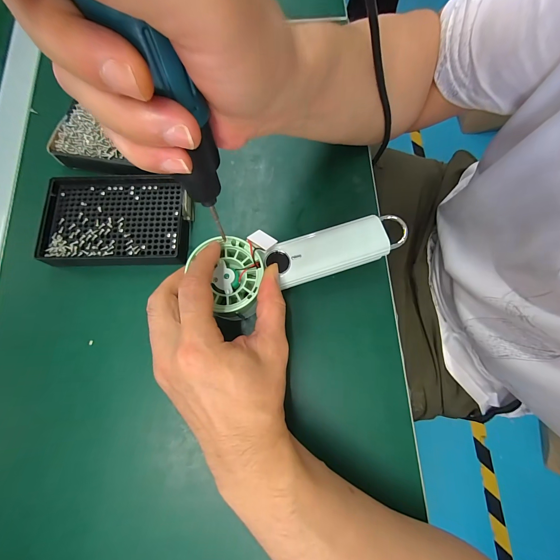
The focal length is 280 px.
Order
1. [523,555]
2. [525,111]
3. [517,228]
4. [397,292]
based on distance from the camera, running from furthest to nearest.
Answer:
[523,555], [397,292], [517,228], [525,111]

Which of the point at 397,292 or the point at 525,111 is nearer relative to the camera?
the point at 525,111

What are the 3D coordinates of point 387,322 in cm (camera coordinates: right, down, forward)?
(10.4, 4.1, 26.6)

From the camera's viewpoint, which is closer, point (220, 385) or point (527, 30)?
point (220, 385)

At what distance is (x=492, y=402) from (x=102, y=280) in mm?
509

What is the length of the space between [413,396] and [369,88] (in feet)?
1.245

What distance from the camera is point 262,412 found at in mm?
174

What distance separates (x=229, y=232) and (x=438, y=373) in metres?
0.339

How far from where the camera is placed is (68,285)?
0.928ft

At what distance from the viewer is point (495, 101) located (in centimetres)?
24.4

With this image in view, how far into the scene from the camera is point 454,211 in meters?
0.349

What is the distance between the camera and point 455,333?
38.6 cm

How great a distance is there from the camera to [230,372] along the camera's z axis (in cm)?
16.5

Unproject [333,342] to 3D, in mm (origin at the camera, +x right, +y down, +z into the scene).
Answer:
(52, 61, 270)

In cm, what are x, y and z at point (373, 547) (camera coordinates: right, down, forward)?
(5.6, 16.2, 16.6)

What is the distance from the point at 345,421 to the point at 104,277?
271 mm

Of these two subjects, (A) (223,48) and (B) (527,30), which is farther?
(B) (527,30)

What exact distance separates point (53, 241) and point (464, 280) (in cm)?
43.8

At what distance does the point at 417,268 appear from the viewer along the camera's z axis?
1.320ft

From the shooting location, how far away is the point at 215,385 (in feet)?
0.537

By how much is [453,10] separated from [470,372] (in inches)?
15.65

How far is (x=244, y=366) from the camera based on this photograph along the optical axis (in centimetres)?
17.0

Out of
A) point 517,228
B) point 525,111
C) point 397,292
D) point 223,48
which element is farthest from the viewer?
point 397,292
